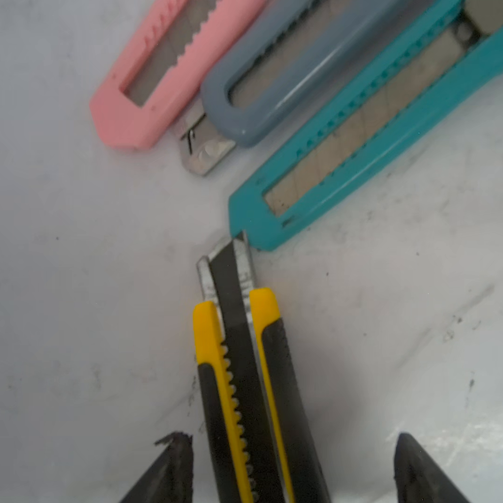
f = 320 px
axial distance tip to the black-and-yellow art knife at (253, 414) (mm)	9
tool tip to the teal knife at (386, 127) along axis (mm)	49
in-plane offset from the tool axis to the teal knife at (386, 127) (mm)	29 to the right, then 82 up
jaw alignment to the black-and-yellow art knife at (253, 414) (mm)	13 to the left, then 5 up
